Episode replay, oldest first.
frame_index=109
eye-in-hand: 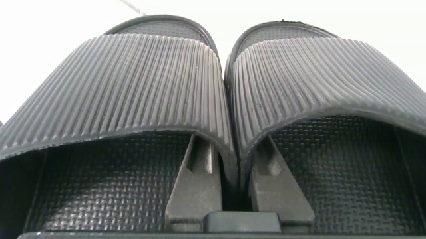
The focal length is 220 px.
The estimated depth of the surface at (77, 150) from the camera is 0.09 m.
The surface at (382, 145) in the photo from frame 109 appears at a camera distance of 0.10 m.
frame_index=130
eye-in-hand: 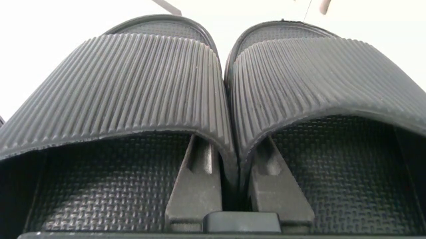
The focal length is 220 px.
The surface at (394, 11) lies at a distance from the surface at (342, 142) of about 0.38 m.
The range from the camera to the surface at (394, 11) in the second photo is 0.34 m.
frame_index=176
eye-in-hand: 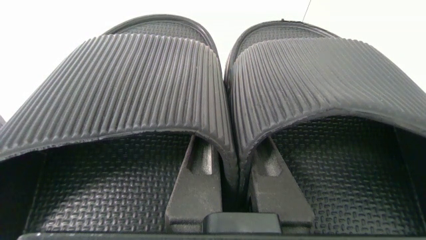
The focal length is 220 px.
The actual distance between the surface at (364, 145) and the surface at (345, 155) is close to 0.01 m.
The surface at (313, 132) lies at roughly 0.10 m from the camera.
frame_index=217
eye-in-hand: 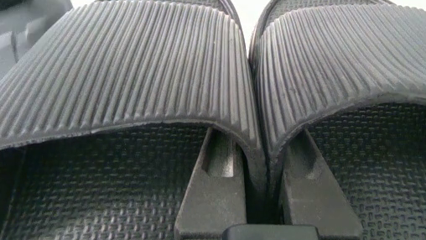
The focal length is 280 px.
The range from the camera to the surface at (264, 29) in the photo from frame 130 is 0.14 m.
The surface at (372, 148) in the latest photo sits 0.10 m from the camera.
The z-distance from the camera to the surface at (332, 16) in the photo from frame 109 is 0.29 m.
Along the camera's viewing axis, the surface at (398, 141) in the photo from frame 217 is 0.10 m out.
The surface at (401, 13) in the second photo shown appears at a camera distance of 0.34 m.
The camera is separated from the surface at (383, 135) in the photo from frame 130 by 0.10 m.
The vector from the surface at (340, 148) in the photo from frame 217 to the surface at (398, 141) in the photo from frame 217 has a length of 0.02 m.
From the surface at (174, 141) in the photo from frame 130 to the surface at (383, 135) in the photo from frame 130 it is 0.10 m.
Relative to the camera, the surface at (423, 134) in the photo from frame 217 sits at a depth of 0.09 m.
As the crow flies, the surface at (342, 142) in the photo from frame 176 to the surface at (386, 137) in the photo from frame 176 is 0.02 m.
